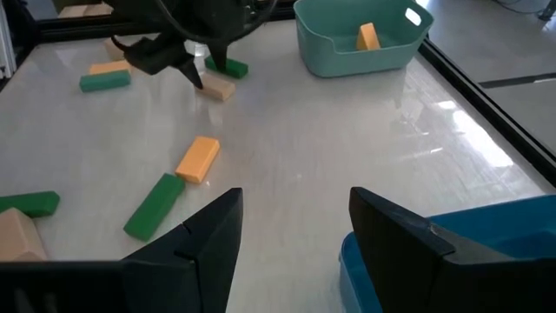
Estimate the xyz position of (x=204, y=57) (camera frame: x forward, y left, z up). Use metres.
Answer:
(0.506, 0.128, 0.172)

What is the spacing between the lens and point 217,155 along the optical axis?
1.166 ft

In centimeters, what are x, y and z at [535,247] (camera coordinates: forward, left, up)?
(26.9, -25.0, -9.0)

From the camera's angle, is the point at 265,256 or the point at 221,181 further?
the point at 221,181

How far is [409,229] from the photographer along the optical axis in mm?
72

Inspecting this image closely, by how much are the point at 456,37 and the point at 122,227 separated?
2.696 meters

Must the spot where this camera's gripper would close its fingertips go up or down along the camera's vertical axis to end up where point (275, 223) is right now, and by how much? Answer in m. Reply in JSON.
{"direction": "down", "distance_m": 0.053}

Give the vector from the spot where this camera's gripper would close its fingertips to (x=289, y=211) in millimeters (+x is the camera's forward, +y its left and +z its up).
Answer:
(193, -4, -43)

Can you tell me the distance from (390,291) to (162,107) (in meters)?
0.409

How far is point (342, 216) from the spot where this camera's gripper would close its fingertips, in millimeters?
204

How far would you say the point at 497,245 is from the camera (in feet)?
0.888

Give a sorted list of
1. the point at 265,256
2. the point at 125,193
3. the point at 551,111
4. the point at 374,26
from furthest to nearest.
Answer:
1. the point at 551,111
2. the point at 374,26
3. the point at 125,193
4. the point at 265,256

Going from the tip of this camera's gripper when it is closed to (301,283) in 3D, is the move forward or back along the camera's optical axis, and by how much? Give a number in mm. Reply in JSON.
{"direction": "forward", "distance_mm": 145}

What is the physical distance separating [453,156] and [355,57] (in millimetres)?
196

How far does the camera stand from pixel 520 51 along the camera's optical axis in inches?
81.63

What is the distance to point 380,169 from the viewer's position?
0.337 metres

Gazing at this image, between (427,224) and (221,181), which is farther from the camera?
(221,181)

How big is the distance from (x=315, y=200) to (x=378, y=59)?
26.3 centimetres

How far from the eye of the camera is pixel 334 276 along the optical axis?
0.258 meters

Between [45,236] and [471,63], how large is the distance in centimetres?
245.5

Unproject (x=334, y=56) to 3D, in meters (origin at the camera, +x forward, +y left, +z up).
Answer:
(0.418, -0.088, 0.145)

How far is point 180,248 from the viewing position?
6.0 centimetres

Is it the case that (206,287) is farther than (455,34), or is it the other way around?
(455,34)

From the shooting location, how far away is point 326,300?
0.801 feet

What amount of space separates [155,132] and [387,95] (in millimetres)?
342

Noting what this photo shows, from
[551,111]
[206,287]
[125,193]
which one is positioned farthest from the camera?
[551,111]

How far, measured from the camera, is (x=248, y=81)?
1.505 feet
